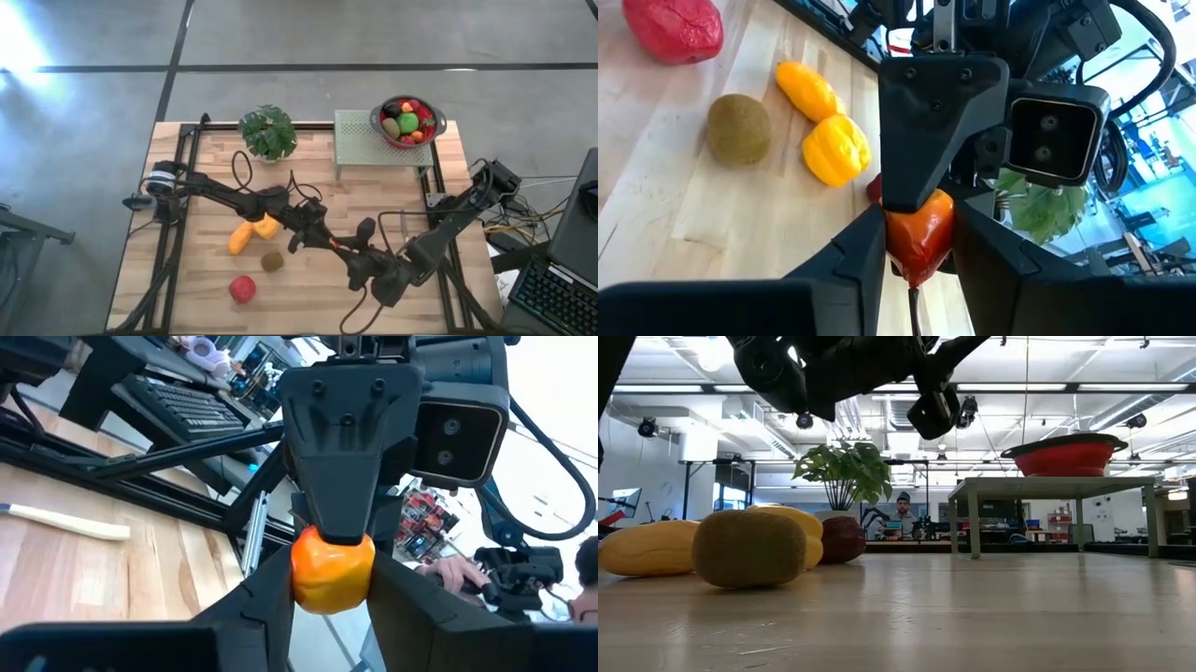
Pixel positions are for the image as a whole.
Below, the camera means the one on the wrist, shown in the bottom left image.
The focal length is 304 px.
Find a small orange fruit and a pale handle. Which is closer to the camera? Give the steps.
Small orange fruit: pixel (332, 569), depth: about 8.8 cm
Pale handle: pixel (65, 520), depth: about 32.1 cm
Depths: 8.8 < 32.1
Closer to the camera: small orange fruit
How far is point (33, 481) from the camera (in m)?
0.341
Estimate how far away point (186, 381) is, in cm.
78.5
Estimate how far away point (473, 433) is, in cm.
15.8
